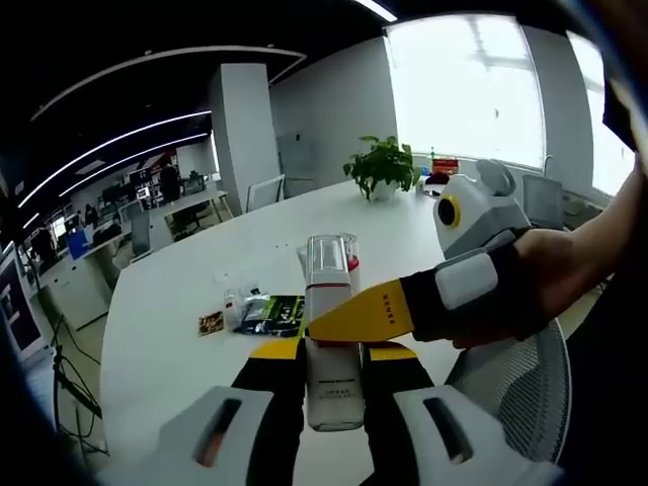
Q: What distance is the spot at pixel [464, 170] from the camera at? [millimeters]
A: 1874 millimeters.
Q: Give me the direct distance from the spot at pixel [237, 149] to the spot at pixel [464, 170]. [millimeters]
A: 2817 millimeters.
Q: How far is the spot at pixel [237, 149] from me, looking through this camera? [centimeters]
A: 252.4 centimeters.
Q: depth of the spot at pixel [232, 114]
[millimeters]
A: 2305 millimeters.
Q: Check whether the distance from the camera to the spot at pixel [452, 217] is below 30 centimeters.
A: Yep.
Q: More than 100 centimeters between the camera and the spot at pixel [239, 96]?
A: Yep.
